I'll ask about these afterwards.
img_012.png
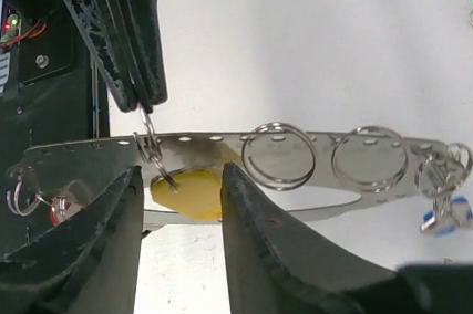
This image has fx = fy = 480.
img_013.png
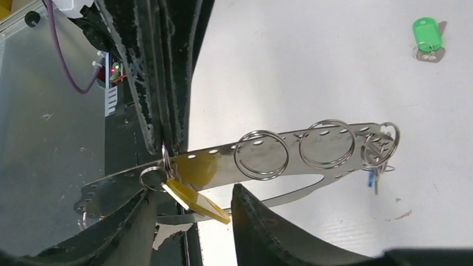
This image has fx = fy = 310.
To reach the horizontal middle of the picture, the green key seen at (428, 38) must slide left.
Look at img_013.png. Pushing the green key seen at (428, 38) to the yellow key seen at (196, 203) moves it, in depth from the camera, closer
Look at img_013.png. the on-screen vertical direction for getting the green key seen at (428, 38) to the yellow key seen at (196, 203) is down
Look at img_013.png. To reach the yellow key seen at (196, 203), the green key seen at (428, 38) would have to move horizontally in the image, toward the left.
